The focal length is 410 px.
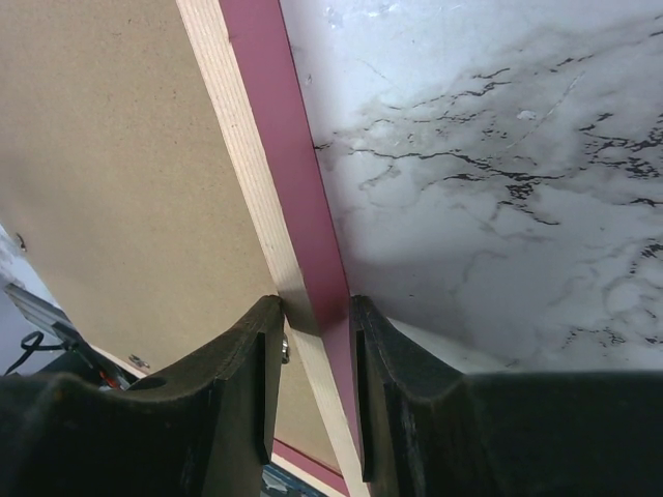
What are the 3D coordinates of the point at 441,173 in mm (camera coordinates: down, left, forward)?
(-20, -28, 106)

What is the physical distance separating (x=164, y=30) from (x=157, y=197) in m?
0.070

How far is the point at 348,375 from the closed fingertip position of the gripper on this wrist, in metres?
0.034

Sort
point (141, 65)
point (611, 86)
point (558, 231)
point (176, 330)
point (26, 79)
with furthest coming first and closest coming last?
point (176, 330) > point (26, 79) > point (141, 65) > point (558, 231) > point (611, 86)

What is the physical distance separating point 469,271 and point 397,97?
53 mm

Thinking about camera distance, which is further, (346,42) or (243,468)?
(346,42)

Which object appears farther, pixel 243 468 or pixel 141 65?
pixel 141 65

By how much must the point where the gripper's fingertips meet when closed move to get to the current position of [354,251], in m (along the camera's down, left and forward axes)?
(-0.020, -0.013, -0.008)

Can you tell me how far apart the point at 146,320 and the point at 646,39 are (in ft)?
0.894

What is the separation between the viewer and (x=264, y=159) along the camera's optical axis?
4.42 inches

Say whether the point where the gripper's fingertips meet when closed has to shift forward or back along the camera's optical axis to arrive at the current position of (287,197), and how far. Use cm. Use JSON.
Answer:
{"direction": "back", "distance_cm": 2.9}

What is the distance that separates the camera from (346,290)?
15.0 cm

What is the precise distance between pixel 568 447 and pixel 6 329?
0.881m

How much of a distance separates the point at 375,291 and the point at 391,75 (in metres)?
0.074

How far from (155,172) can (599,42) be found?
0.150 meters

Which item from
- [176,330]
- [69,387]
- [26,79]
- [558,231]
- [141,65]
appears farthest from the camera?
[176,330]

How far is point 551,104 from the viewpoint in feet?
0.274

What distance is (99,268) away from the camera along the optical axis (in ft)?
0.843

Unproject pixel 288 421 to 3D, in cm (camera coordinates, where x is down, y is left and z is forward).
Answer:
(9.7, 2.6, 22.9)

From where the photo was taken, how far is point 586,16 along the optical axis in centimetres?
7.3

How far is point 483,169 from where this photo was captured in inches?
3.92

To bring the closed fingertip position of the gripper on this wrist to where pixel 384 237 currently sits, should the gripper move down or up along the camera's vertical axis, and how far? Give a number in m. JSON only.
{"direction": "up", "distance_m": 0.024}

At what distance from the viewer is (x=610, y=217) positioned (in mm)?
89

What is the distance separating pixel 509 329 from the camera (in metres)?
0.121

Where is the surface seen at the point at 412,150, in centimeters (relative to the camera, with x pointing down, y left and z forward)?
(-2.6, -2.1, 10.8)

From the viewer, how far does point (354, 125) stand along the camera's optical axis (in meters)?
0.114

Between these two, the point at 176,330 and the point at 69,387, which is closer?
the point at 69,387
